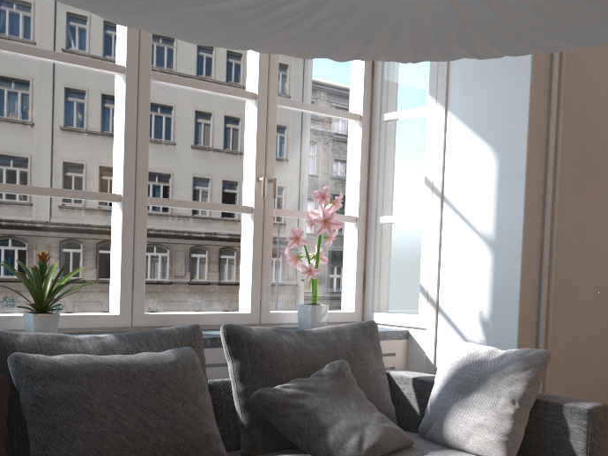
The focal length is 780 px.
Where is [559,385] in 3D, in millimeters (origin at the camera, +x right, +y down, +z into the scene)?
(1197, 738, 3663)

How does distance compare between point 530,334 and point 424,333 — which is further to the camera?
point 424,333

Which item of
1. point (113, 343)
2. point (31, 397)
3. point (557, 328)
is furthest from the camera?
point (557, 328)

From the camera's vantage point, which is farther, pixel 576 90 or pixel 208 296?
pixel 208 296

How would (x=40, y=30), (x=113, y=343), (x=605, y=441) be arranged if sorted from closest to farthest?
(x=113, y=343), (x=605, y=441), (x=40, y=30)

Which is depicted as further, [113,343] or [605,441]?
[605,441]

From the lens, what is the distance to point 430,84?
3.92 meters

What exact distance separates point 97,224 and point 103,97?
8.36 meters

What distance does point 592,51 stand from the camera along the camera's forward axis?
383 cm

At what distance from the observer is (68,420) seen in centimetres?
218

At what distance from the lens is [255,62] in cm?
1813

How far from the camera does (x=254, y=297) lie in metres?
3.68

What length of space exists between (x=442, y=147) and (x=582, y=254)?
838 mm

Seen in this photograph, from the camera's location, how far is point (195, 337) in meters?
2.78

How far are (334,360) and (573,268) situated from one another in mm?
1346

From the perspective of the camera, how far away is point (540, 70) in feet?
11.6

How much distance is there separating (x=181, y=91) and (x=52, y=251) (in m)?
13.6

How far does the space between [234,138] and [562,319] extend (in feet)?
164

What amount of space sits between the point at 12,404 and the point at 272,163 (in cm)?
187

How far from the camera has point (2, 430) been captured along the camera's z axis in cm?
208

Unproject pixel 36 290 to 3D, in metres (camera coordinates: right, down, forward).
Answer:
(-0.97, 0.22, 2.77)

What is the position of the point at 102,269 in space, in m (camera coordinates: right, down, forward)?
(-13.37, 2.76, 51.11)

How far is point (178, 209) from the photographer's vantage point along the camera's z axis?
52.2 metres
